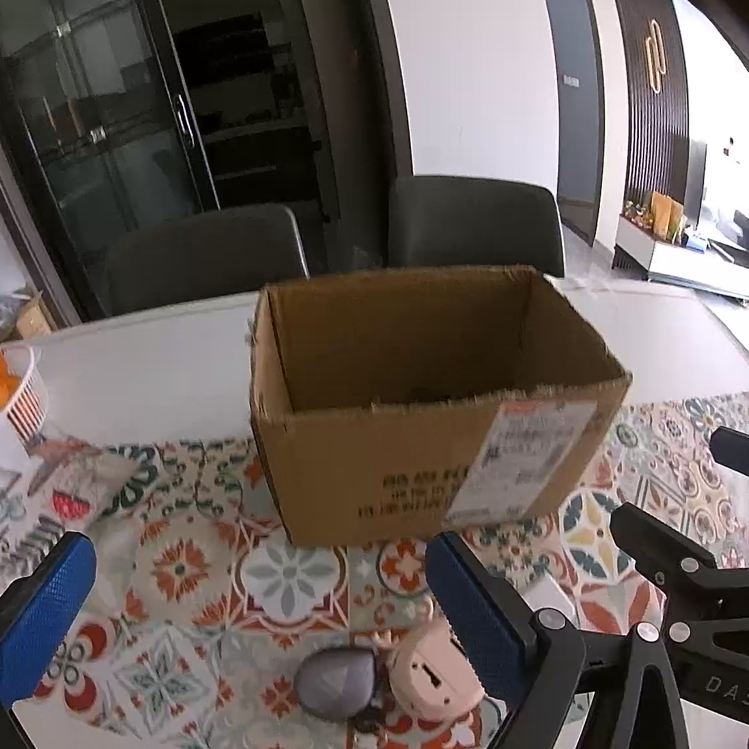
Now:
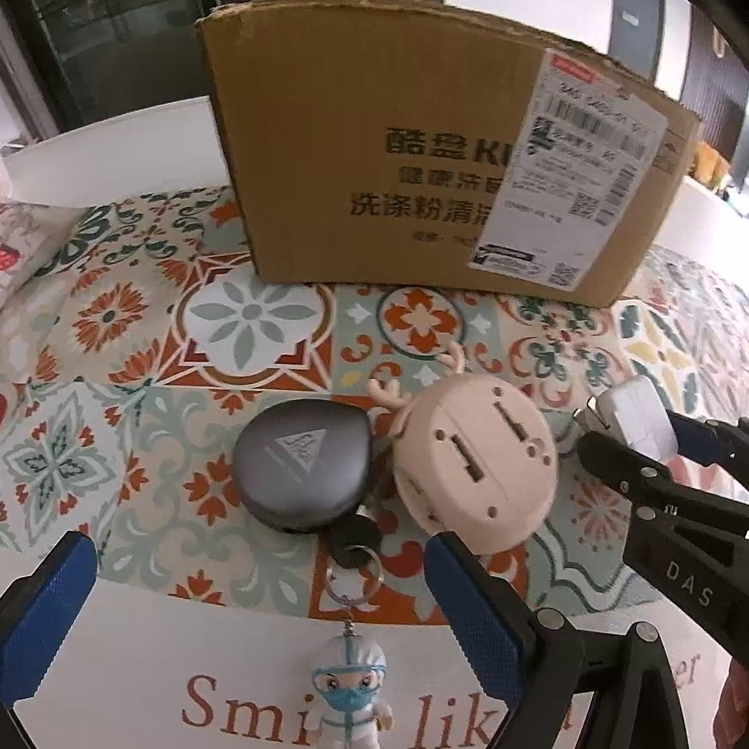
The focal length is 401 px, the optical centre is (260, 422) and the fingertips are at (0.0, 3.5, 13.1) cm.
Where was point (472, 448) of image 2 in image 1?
[434, 669]
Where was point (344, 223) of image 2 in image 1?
[352, 520]
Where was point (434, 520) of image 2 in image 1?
[413, 709]
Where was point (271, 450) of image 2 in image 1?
[317, 680]
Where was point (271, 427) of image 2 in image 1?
[316, 666]
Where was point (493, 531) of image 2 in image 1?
[447, 710]
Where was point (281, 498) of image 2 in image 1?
[325, 706]
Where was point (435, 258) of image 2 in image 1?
[417, 524]
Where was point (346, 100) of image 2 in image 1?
[356, 466]
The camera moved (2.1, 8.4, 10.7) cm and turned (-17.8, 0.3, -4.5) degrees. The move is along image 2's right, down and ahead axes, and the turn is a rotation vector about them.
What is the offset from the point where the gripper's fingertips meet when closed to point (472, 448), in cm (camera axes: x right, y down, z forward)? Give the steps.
In image 1: (434, 669)
Lens distortion: too large to triangulate
Depth ≈ 12.9 cm
Right of the camera ≈ 7.6 cm
Down from the camera ≈ 1.0 cm
From the fingertips = (right, down, depth) − fingertips = (7.6, 1.0, 12.9) − (0.0, 3.5, 13.1) = (7.6, -2.5, -0.2) cm
Would the fingertips close on that exact spot? no
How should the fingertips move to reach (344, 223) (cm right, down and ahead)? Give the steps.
In image 1: (352, 520)
Lens distortion: too large to triangulate
Depth ≈ 17.4 cm
Right of the camera ≈ 4.1 cm
Down from the camera ≈ -9.6 cm
From the fingertips = (right, down, depth) − fingertips = (4.1, -9.6, 17.4) − (0.0, 3.5, 13.1) = (4.1, -13.1, 4.3) cm
Would the fingertips close on that exact spot? no
